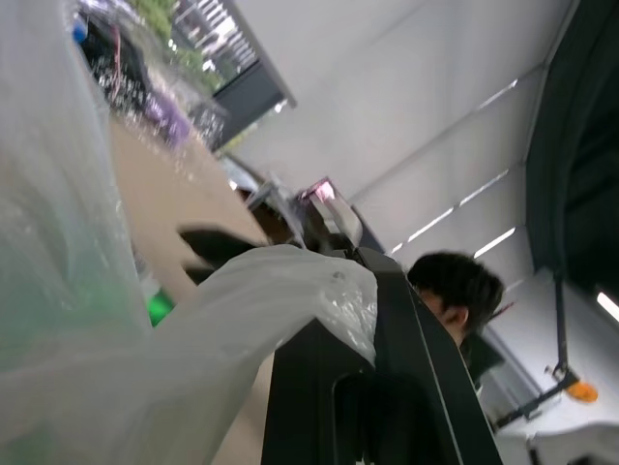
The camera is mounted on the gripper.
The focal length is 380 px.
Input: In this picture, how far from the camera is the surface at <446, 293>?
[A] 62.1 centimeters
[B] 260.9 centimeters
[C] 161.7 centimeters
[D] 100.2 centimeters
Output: [D]
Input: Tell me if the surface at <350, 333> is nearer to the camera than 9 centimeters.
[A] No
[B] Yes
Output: [B]
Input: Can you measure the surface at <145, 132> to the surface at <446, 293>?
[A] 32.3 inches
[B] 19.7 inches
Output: [A]
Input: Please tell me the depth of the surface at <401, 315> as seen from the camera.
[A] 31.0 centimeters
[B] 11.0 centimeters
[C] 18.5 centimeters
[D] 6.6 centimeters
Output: [D]
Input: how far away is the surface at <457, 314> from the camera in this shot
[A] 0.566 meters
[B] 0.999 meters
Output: [B]
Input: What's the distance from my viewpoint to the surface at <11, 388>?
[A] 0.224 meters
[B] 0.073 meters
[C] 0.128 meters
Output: [C]
